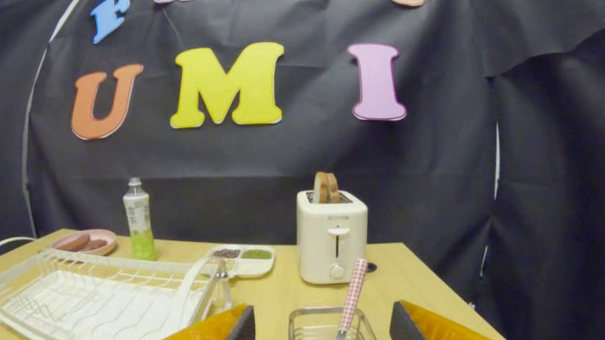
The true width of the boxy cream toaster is 125 millimeters.
